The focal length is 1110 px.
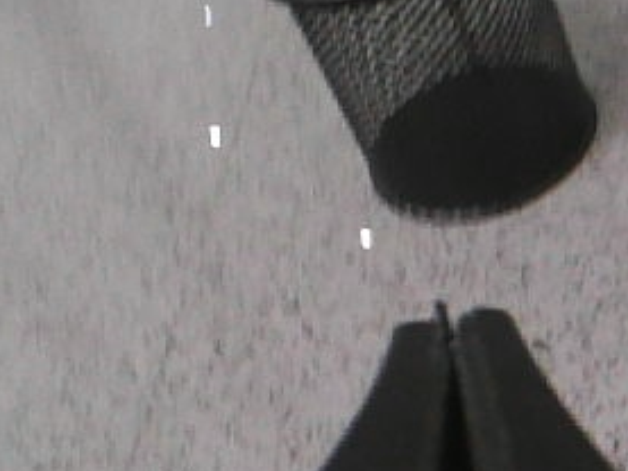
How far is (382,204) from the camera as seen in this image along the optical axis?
14.77 inches

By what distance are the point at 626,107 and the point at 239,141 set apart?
0.154 metres

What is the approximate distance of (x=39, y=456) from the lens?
358mm

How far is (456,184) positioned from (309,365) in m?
0.070

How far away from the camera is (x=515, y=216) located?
1.134 feet

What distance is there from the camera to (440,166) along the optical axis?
13.42 inches

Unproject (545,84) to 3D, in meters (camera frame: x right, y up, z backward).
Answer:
(0.070, 0.045, -0.331)

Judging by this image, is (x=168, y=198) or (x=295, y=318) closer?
(x=295, y=318)

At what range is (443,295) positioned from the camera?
1.102 ft

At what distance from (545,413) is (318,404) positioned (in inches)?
9.37

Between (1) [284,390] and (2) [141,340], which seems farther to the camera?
(2) [141,340]

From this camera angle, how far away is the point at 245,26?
501mm

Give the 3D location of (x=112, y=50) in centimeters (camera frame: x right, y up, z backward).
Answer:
(-9.4, 8.7, -53.1)

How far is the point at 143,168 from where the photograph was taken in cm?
44.9

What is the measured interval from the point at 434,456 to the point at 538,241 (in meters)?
0.255

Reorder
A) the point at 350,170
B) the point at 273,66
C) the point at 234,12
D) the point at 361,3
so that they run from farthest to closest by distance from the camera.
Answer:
the point at 234,12 → the point at 273,66 → the point at 350,170 → the point at 361,3

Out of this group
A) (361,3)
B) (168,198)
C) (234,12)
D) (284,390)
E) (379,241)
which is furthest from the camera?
(234,12)

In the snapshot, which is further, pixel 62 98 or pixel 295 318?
pixel 62 98

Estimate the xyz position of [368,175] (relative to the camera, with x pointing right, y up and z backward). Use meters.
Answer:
(0.019, 0.021, -0.390)

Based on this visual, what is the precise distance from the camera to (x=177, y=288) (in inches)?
15.24

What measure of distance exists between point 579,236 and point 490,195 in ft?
0.105

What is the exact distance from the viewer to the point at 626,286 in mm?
308

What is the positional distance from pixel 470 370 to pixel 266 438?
232 millimetres
